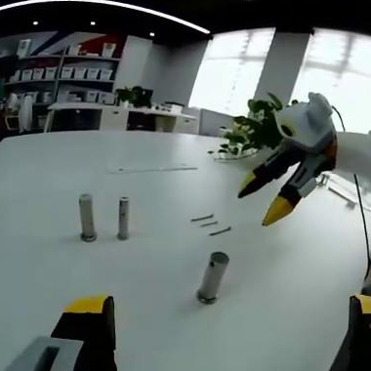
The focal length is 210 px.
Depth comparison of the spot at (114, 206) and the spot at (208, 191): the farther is the spot at (208, 191).
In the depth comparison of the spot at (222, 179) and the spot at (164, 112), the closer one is the spot at (222, 179).
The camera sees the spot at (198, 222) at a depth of 0.373 m.
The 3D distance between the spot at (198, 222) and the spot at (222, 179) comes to 0.281 m.
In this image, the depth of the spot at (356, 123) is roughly 1.731 m.
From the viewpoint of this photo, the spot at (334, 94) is 1.916 m away.
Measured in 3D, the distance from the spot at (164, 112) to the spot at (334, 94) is 2.648 m.
